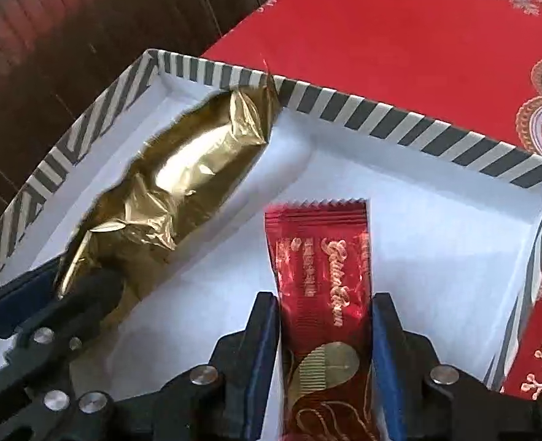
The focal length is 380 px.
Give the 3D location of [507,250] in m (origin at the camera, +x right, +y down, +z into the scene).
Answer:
(0.089, 0.012, 0.123)

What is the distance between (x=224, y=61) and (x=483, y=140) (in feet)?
0.613

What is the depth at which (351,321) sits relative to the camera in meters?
0.105

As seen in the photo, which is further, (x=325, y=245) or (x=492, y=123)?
(x=492, y=123)

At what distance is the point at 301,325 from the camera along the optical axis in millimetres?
106

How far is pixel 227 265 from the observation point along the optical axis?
0.157 meters

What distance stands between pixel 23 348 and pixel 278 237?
0.092 m

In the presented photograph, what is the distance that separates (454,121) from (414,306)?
0.320 feet

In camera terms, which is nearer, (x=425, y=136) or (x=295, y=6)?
(x=425, y=136)

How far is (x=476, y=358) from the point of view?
0.360 ft

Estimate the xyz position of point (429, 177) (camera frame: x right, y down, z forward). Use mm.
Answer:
(63, -17, 141)

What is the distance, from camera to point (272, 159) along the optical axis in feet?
0.582

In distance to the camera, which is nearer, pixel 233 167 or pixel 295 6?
pixel 233 167

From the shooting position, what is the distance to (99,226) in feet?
0.468

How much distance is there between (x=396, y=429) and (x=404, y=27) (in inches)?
9.21

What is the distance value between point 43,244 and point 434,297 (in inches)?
8.07

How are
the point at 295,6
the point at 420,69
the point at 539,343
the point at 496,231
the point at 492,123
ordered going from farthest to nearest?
the point at 295,6 → the point at 420,69 → the point at 492,123 → the point at 496,231 → the point at 539,343

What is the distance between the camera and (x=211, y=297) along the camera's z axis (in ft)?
0.498

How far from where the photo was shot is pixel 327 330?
4.15 inches

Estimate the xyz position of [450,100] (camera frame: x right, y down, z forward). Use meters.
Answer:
(0.092, -0.063, 0.174)

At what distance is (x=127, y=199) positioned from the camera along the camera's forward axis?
0.481 feet

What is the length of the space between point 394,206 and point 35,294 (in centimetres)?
15.1

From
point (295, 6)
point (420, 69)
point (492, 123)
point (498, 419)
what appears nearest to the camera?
point (498, 419)
